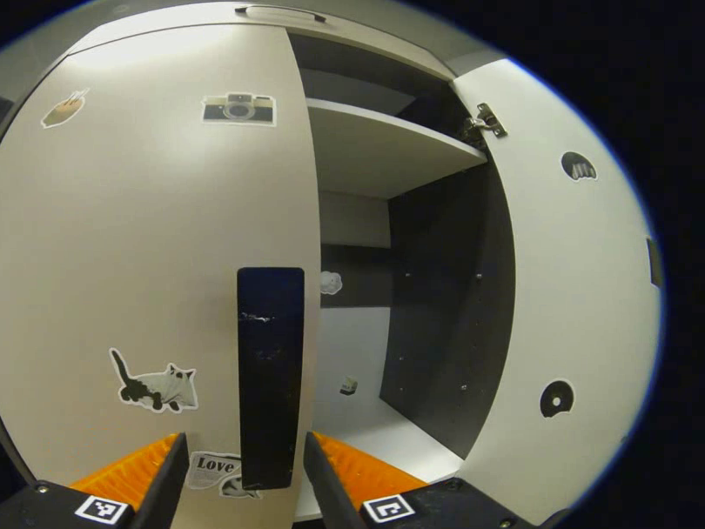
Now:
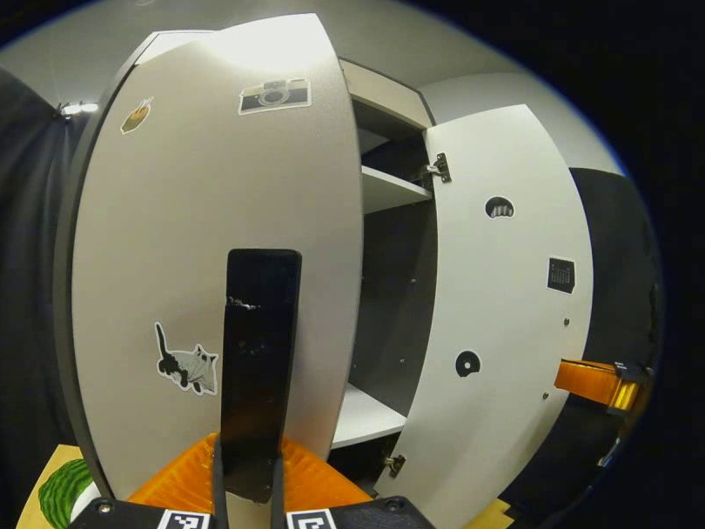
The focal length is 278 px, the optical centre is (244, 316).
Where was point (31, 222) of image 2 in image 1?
hidden
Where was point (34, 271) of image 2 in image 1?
hidden
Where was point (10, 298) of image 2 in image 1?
hidden
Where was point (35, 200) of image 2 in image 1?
hidden
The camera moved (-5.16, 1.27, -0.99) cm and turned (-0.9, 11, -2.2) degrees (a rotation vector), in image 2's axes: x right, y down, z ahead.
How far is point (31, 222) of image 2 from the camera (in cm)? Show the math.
Match in image 1: hidden, so can't triangulate
Estimated depth ≈ 59.2 cm
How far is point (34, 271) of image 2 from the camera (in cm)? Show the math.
Match in image 1: hidden, so can't triangulate
Estimated depth ≈ 62.1 cm
